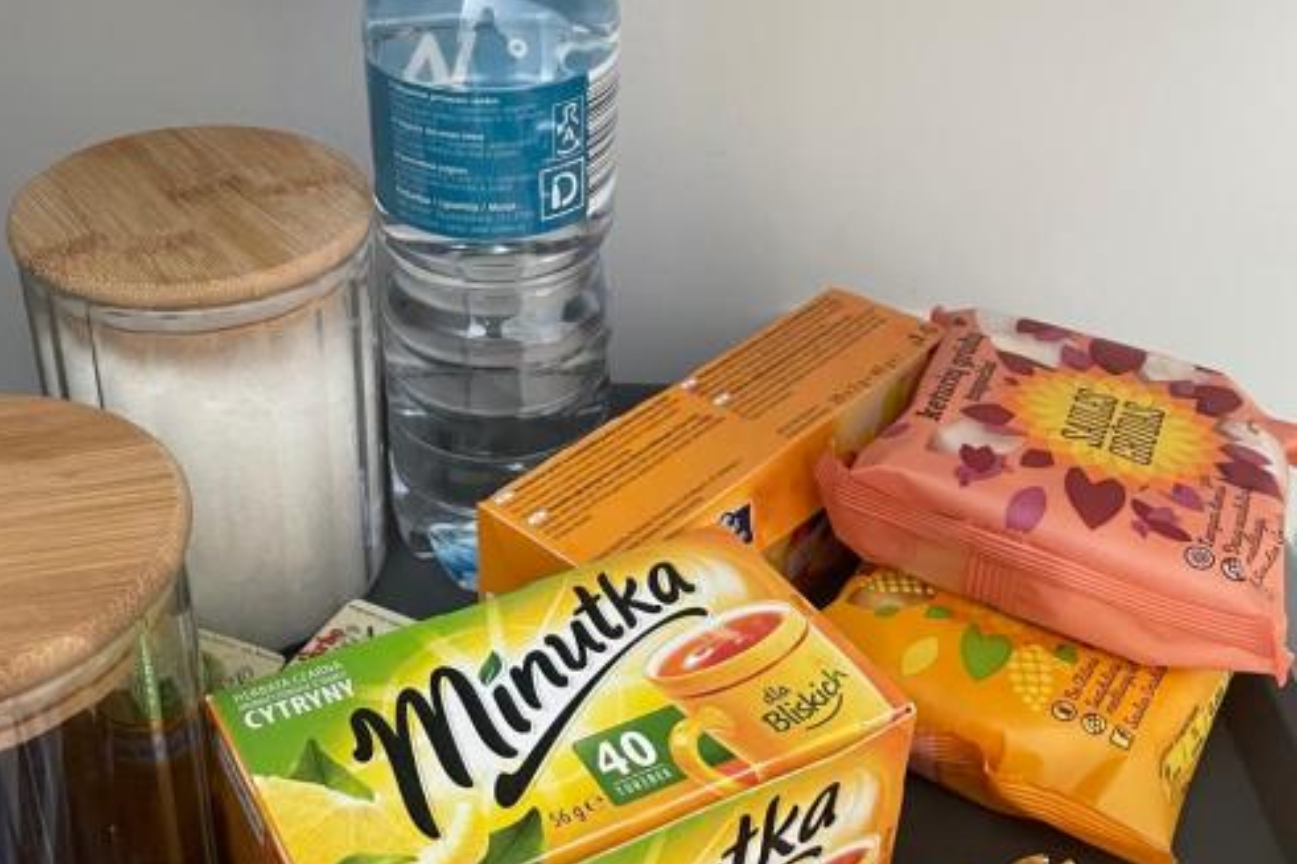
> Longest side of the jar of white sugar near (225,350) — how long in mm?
116 mm.
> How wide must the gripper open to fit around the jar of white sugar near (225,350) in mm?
77 mm.
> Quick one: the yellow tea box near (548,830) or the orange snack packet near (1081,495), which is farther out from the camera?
The orange snack packet.
